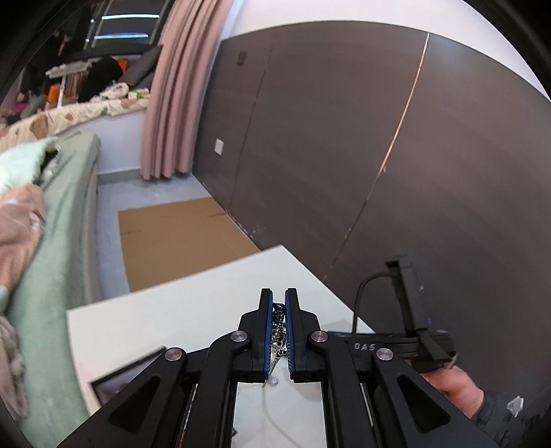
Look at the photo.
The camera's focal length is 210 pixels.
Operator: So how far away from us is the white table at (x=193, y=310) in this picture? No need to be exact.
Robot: 282 mm
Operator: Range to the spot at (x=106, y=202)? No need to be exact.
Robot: 1049 mm
